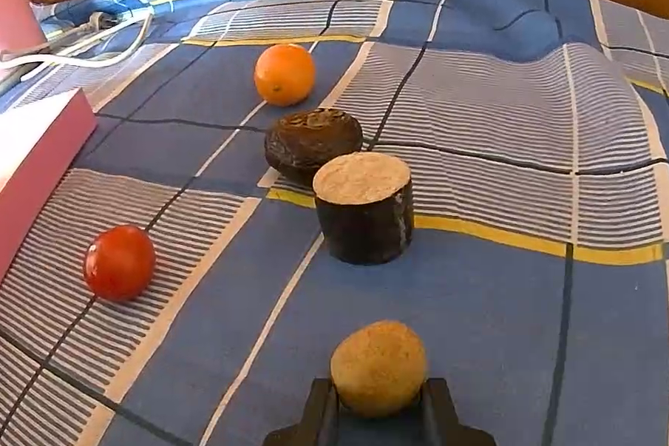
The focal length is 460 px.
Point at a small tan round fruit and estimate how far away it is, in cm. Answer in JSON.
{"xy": [378, 366], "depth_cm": 11.4}
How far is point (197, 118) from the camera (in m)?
0.245
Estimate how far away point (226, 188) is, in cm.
19.9
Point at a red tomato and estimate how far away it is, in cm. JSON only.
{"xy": [120, 260], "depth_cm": 14.9}
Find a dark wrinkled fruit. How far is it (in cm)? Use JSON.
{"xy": [314, 142], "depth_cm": 18.6}
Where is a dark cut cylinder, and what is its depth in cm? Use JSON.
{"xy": [364, 216], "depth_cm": 14.9}
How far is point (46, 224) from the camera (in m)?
0.195
